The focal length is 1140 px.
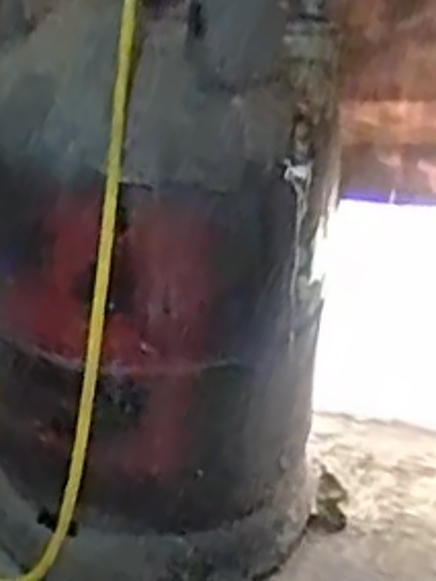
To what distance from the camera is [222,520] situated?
939 mm

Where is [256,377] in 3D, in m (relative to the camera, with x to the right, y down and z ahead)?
(0.029, 0.067, 0.876)

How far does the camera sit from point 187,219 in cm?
78.6

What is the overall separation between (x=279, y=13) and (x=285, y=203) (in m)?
0.13

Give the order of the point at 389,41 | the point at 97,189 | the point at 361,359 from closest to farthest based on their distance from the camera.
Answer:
1. the point at 97,189
2. the point at 389,41
3. the point at 361,359

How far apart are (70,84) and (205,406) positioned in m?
0.27

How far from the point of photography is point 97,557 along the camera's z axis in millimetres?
933

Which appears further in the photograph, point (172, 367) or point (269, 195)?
point (172, 367)

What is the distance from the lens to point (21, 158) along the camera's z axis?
83.3 cm

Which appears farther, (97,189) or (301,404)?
(301,404)

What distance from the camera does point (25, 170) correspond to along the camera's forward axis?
83.6 cm

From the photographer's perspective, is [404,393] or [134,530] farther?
[404,393]

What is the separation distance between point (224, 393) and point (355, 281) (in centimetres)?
31.0

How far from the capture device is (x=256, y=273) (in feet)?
2.68

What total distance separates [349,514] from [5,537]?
0.32 metres

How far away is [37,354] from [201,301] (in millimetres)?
145

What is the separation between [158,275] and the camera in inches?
32.05

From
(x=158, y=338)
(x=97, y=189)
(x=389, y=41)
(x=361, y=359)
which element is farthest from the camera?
(x=361, y=359)

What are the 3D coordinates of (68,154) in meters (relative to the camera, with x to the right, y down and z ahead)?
(-0.103, -0.094, 0.783)

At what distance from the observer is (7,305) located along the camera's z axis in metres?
0.92

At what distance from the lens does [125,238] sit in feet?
2.61

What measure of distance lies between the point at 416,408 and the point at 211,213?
503 mm

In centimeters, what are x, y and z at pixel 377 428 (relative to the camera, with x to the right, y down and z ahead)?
(16.7, 14.5, 120.6)
